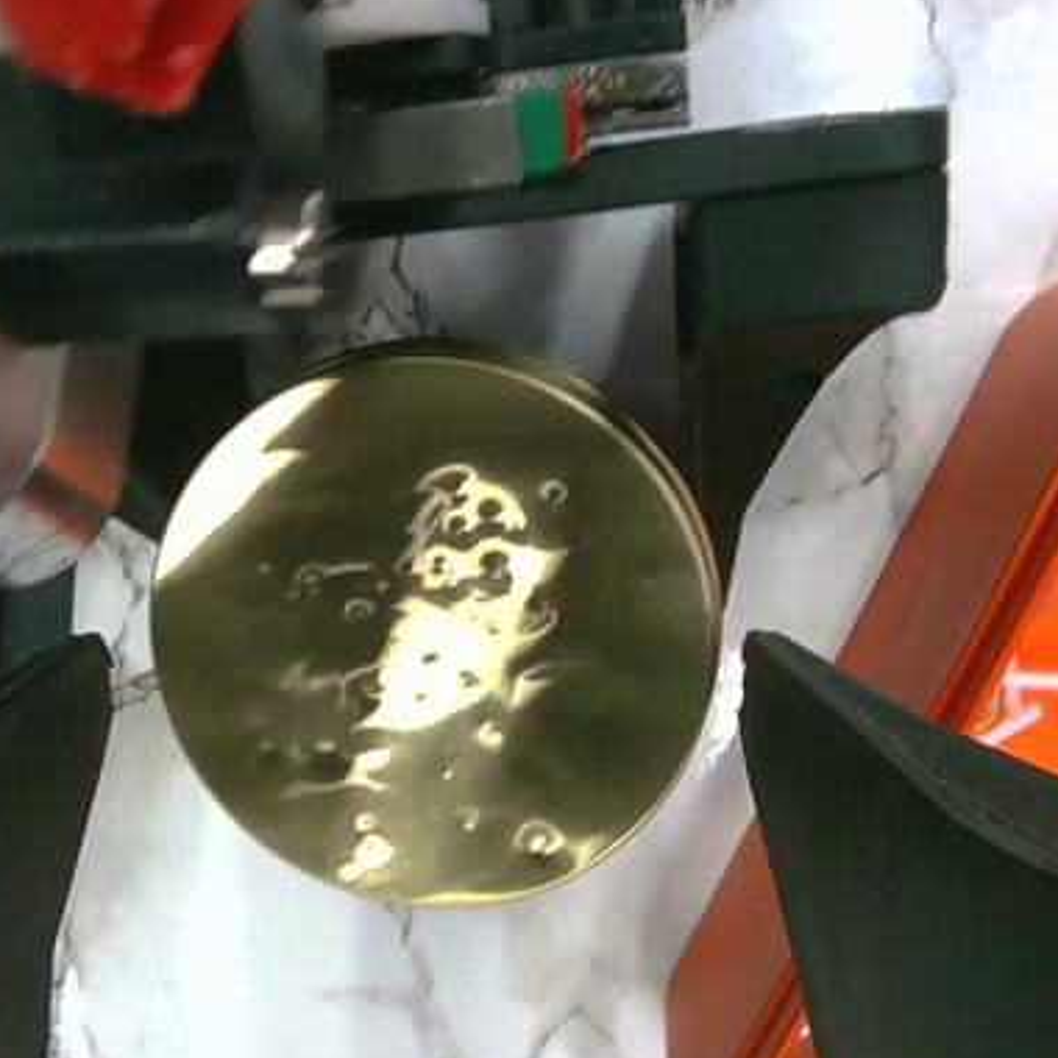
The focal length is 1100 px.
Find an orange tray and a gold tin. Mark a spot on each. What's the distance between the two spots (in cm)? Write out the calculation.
Orange tray: at (961, 602), depth ≈ 16.5 cm
Gold tin: at (441, 594), depth ≈ 15.2 cm
Offset in the image plane ≈ 7.9 cm
Depth offset = 16.5 - 15.2 = 1.3 cm
Distance = √(offset in the image plane² + depth offset²) = √(7.9² + 1.3²) = 8.0 cm
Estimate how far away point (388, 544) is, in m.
0.152
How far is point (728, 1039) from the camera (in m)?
0.180
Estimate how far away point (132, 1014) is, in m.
0.253
